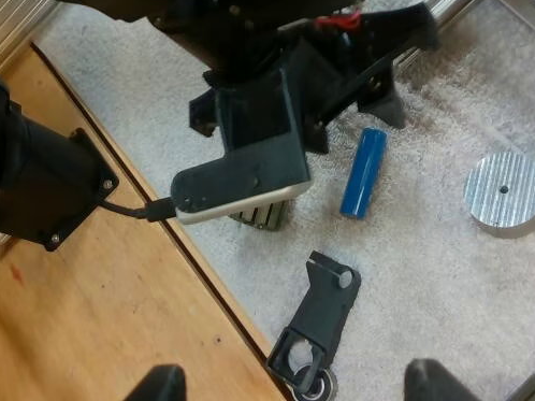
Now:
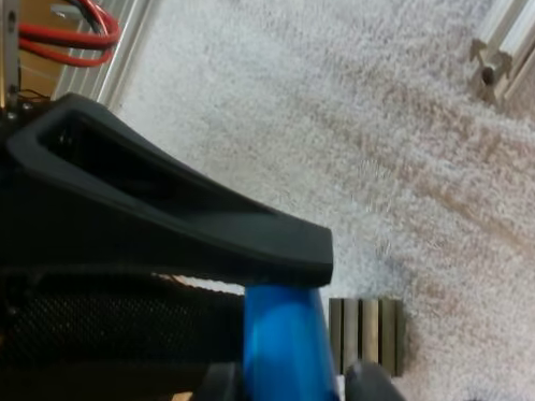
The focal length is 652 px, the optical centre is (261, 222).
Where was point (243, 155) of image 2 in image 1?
hidden
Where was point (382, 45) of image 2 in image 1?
hidden
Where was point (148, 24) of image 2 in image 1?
out of view
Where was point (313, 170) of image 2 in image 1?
hidden
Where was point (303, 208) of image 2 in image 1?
hidden
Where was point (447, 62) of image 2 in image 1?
hidden
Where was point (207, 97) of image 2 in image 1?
hidden
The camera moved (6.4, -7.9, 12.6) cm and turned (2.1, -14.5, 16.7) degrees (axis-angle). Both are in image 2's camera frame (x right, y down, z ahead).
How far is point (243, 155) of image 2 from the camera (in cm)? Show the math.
Match in image 1: hidden, so can't triangulate
Estimated depth ≈ 46.1 cm
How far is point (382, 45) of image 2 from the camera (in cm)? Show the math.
Match in image 1: hidden, so can't triangulate
Estimated depth ≈ 38.8 cm
